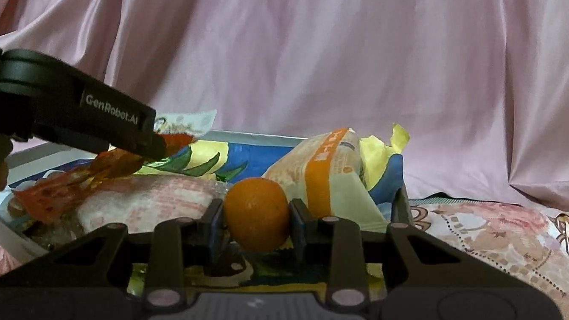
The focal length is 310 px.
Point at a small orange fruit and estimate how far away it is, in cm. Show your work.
Position in the image: (256, 204)
Edges: (256, 177), (256, 251)
Size in the image = 251 − 177 = 74 px
Physical size ≈ 3.1 cm
Distance from the camera = focal length × physical size / size in the image = 310 × 3.1 / 74 = 13.0 cm
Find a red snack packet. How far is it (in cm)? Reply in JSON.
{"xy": [55, 195], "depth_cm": 14.8}
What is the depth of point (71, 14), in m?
0.358
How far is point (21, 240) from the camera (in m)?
0.124
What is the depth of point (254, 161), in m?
0.336
